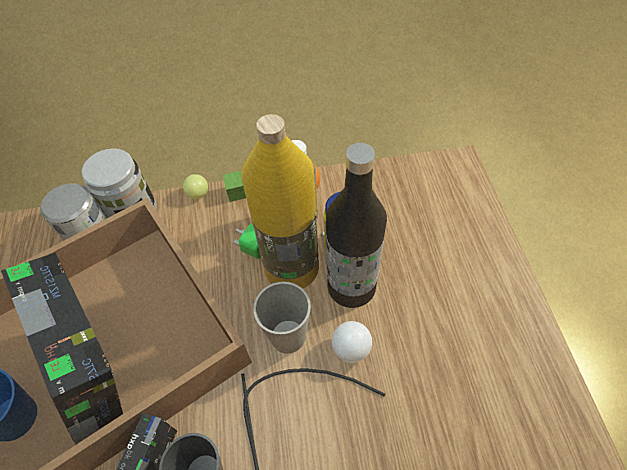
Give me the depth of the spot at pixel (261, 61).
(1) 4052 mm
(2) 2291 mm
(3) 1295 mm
2

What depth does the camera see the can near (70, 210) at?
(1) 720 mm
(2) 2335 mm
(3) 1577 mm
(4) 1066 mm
1

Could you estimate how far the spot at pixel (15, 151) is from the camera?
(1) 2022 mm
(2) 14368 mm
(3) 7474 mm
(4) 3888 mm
1

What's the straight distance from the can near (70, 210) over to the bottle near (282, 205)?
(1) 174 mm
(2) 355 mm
2

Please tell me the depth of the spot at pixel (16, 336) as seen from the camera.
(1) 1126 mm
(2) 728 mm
2

